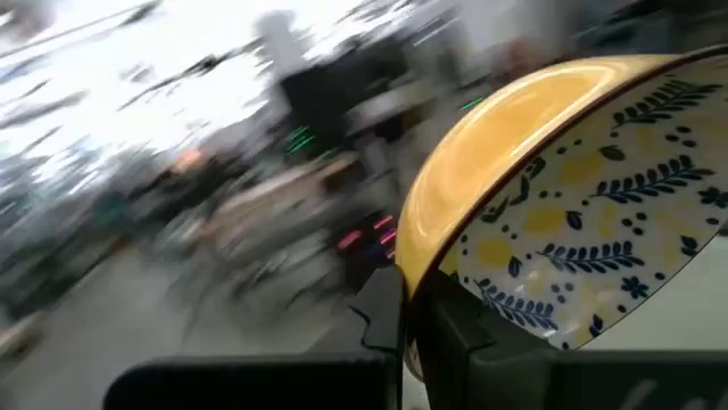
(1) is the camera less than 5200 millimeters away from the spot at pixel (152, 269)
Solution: Yes
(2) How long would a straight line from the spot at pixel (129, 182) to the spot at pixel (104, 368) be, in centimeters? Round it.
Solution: 162
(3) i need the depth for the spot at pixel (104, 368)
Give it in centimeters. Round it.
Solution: 270
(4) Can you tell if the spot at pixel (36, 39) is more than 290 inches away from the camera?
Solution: No
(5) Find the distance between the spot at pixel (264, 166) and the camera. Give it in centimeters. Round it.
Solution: 305
